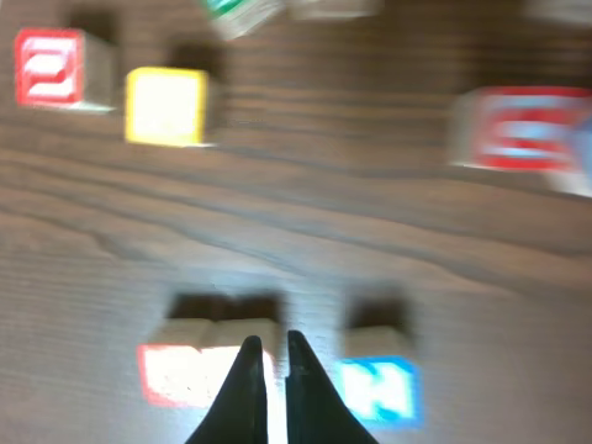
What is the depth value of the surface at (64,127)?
19.7 centimetres
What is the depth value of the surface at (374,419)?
17.8 centimetres
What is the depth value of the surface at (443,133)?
18.5 centimetres
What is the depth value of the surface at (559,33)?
17.6 centimetres
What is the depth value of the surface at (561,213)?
18.8 centimetres
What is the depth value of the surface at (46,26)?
18.9 centimetres
